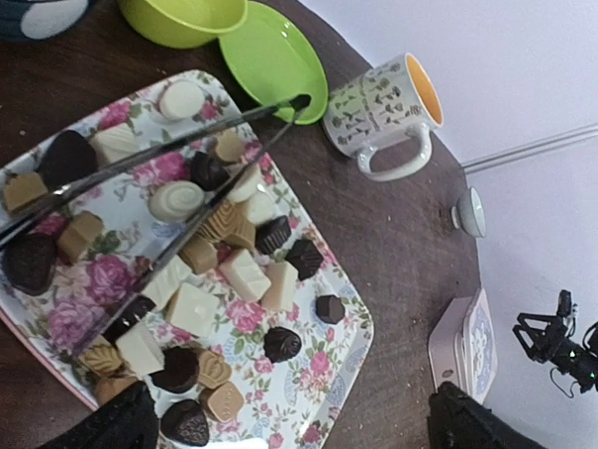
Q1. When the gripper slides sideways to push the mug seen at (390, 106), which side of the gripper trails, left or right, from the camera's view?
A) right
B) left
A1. B

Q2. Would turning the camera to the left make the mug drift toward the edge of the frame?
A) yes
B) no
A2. A

